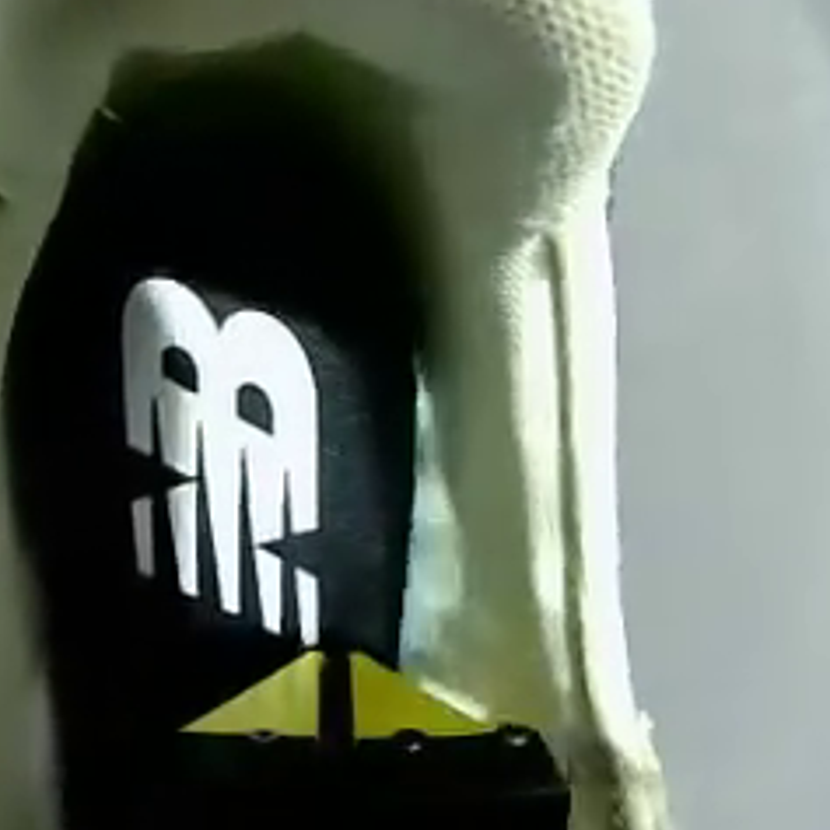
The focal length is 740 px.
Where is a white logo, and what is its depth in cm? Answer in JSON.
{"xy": [253, 471], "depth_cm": 10.9}
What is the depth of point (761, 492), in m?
0.198
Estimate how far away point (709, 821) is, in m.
0.204
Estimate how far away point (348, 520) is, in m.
0.114
